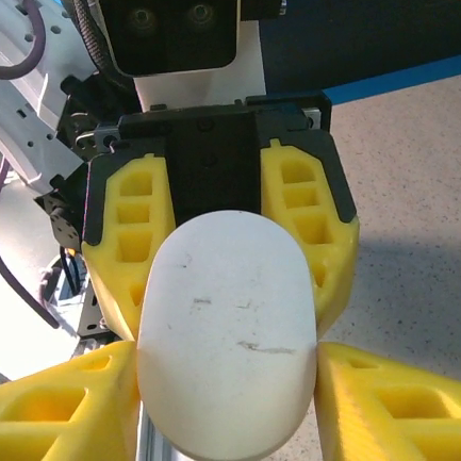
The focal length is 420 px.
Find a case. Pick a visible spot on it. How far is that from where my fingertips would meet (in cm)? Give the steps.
Where the fingertips would meet: at (228, 364), depth: about 9.3 cm
Case: at (229, 333), depth: about 8.9 cm
Ahead = object depth - fingertip depth = 8.9 - 9.3 = -0.4 cm
Right of the fingertips: about 0.0 cm
Down from the fingertips: about -0.8 cm
Total distance = sqrt(ahead^2 + right^2 + down^2) = sqrt((-0.4)^2 + 0.0^2 + (-0.8)^2) = 0.9 cm
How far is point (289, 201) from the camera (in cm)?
13.0
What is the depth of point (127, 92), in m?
0.270
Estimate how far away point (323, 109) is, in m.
0.169
